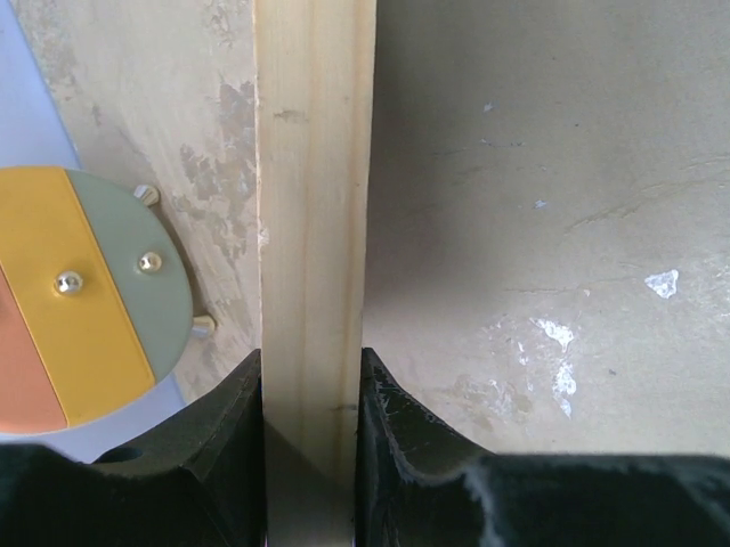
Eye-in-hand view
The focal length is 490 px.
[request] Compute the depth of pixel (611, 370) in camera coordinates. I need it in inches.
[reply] 12.7 inches.
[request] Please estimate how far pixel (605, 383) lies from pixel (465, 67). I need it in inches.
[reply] 8.9 inches.
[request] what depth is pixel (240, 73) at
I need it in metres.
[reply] 0.422 metres.
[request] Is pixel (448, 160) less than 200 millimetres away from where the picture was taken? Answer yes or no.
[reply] No.
